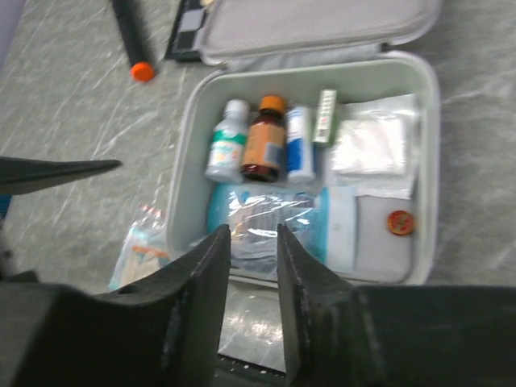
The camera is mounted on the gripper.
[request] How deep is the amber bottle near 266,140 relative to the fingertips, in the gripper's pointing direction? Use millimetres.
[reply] 192 mm
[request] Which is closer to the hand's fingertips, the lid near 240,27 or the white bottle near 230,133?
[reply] the white bottle
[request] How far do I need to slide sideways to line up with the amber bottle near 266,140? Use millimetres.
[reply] right: 6 mm
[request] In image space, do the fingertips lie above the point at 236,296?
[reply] yes
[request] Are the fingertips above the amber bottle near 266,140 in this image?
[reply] no
